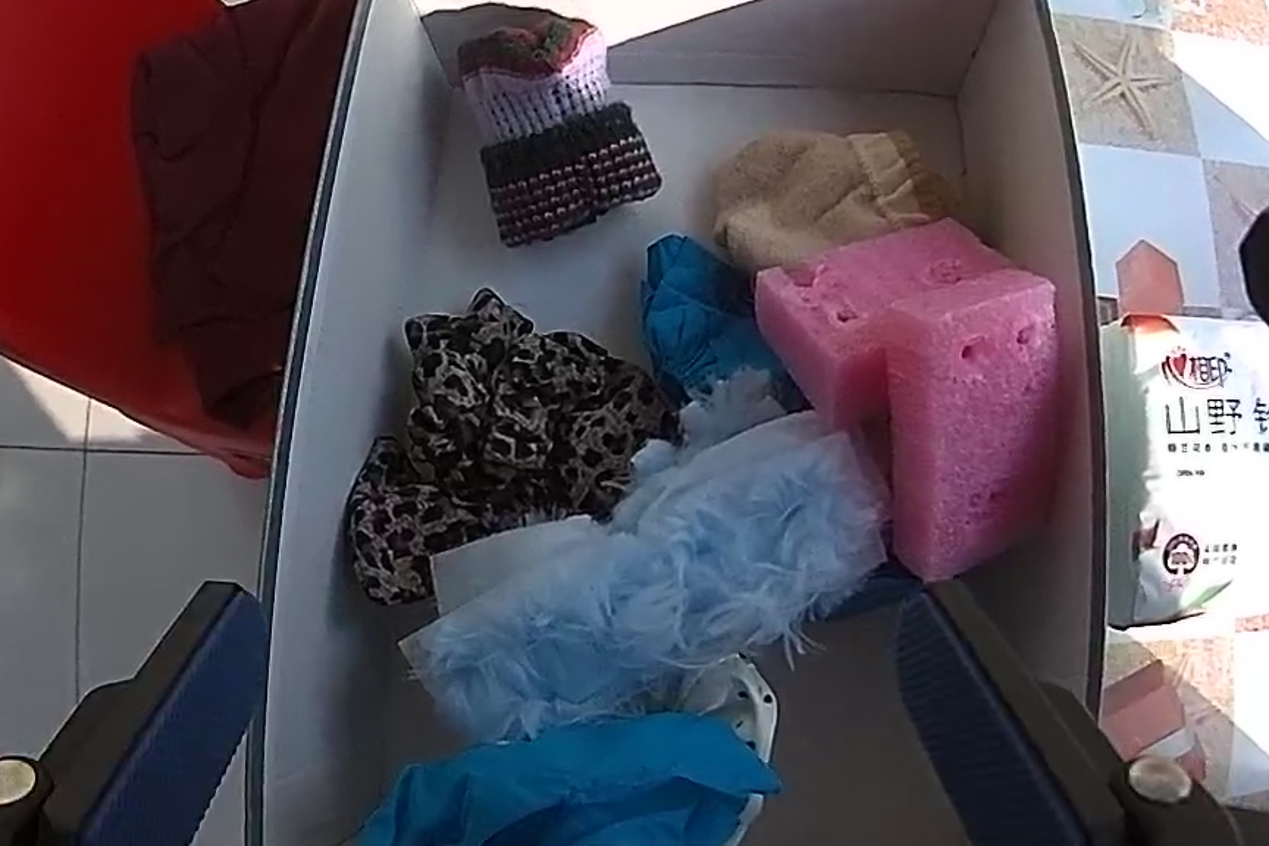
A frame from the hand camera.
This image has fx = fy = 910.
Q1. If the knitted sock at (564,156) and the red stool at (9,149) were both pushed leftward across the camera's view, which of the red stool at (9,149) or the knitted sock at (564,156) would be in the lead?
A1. the red stool

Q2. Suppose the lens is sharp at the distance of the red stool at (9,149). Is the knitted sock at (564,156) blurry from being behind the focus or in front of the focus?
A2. in front of the focus

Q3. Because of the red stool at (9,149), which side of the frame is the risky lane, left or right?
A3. left

